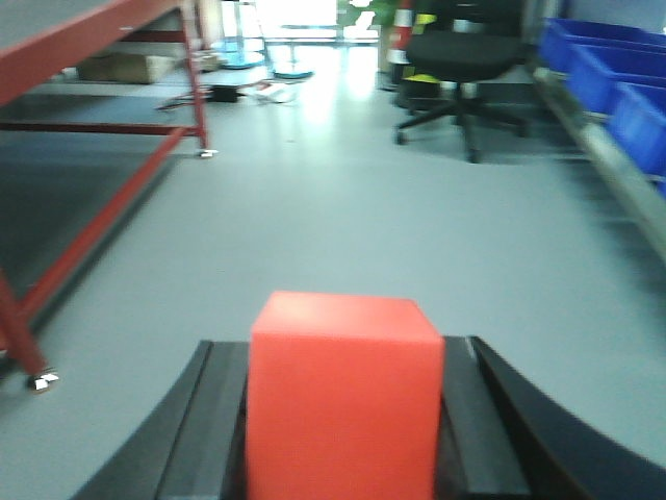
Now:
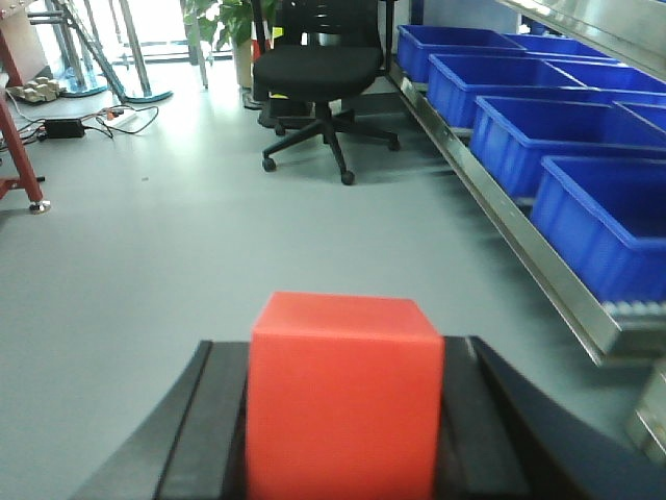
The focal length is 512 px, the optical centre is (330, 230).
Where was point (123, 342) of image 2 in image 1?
[268, 263]
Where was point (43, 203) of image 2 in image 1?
[211, 151]
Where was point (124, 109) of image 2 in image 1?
[274, 82]
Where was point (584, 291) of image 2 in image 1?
out of view
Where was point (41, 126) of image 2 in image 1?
[207, 90]
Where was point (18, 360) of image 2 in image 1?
[189, 264]
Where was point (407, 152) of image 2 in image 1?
[534, 139]
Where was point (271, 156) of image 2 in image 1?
[402, 131]
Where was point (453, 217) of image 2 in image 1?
[574, 202]
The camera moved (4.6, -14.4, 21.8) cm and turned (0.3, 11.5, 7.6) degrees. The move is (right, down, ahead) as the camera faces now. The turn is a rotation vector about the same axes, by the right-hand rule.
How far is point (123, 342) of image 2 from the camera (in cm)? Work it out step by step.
In image 1: (268, 263)
Lens distortion: small
Without the rotation = (268, 263) rotated by (-0.3, -11.5, -7.6) degrees = (165, 283)
Disparity in y = 283 - 342 = -59 px
Pixels from centre = 283 - 230 = 53 px
Depth = (focal length × move down - pixels from centre × move ahead) / disparity = (512 × (-14.4) - 53 × 21.8) / (-59) = (-7372.8 - 1155.4) / (-59) = -8528.2 / (-59) = 144.5 cm
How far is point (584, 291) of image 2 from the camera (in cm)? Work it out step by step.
In image 1: out of view, so can't triangulate
Estimated depth ≈ 102.4 cm
